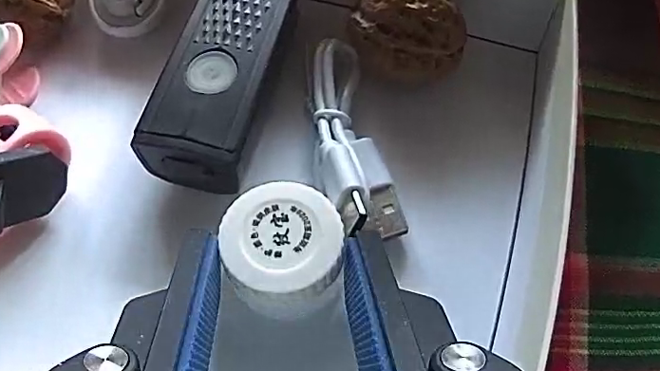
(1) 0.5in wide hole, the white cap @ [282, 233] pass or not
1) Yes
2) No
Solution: 2
